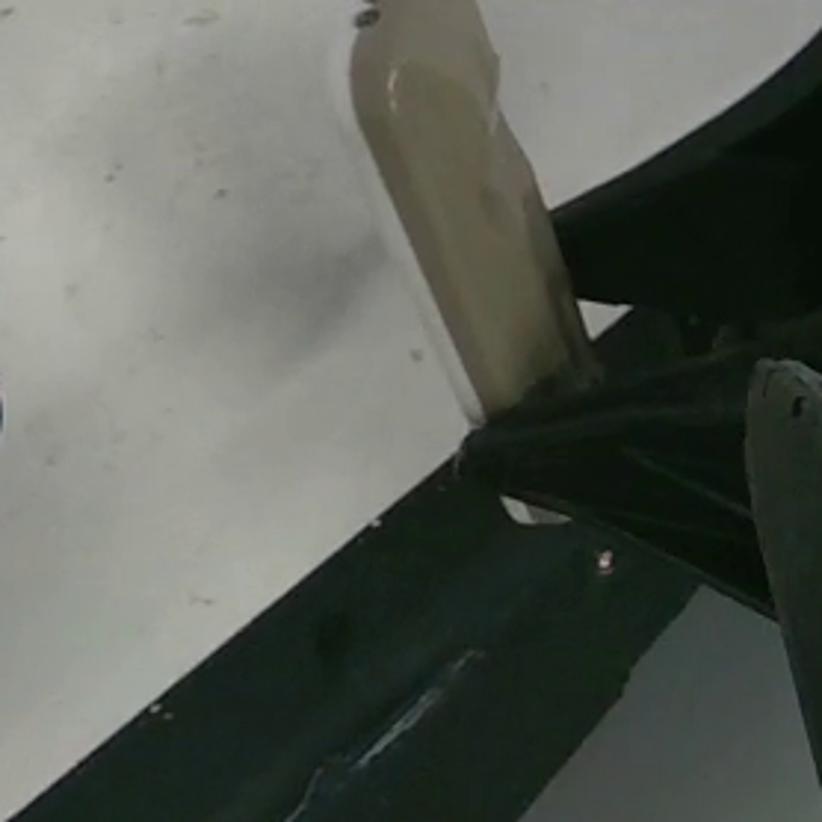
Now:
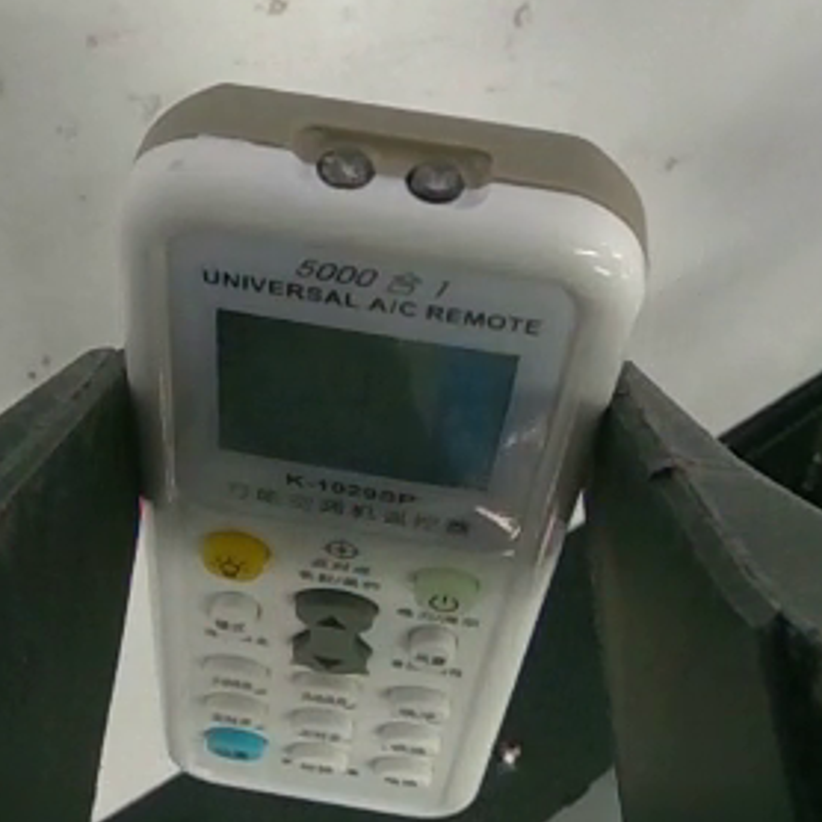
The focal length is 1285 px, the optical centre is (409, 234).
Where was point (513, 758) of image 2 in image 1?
[606, 562]
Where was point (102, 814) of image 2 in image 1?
[257, 610]
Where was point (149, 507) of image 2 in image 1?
moved
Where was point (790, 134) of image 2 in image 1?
out of view
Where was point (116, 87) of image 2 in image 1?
out of view
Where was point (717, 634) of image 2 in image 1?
on the gripper
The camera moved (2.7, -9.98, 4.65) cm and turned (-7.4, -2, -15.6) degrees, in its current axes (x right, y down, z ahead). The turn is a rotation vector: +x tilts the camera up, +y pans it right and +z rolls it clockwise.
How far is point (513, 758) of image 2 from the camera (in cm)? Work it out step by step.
In image 1: (606, 562)
Lens distortion: small
Without the rotation = (606, 562) rotated by (7.4, 2, 15.6) degrees = (574, 439)
Shift in y = 439 - 758 = -319 px
Pixels from centre = 439 - 234 = 205 px
Depth = (focal length * move down - pixels from centre * move ahead) / shift = (1285 * (-9.98) - 205 * 4.65) / (-319) = (-12824.3 - 953.25) / (-319) = -13777.55 / (-319) = 43.2 cm
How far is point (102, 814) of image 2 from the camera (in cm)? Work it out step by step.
In image 1: (257, 610)
Lens distortion: small
Without the rotation = (257, 610) rotated by (7.4, 2, 15.6) degrees = (235, 390)
Shift in y = 390 - 814 = -424 px
Pixels from centre = 390 - 234 = 156 px
Depth = (focal length * move down - pixels from centre * move ahead) / shift = (1285 * (-9.98) - 156 * 4.65) / (-424) = (-12824.3 - 725.4) / (-424) = -13549.7 / (-424) = 32.0 cm
